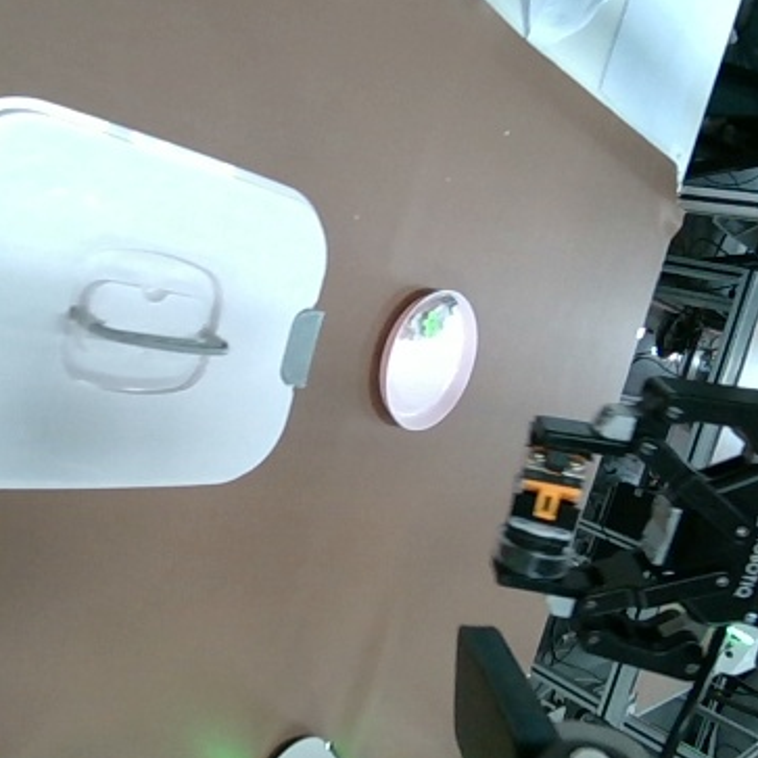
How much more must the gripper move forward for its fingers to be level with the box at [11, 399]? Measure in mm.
about 337 mm
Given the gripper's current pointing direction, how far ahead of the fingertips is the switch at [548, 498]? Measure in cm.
about 18 cm
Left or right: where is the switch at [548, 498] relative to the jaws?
right
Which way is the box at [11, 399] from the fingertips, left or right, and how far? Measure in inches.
6 in left
